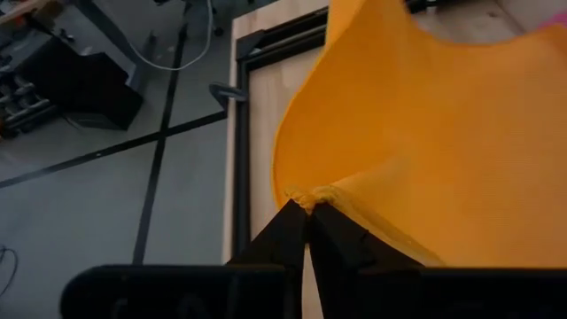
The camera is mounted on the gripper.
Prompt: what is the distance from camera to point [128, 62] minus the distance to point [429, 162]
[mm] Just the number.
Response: 2034

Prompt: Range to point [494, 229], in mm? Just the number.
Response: 263

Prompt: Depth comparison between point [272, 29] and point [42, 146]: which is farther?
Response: point [42, 146]

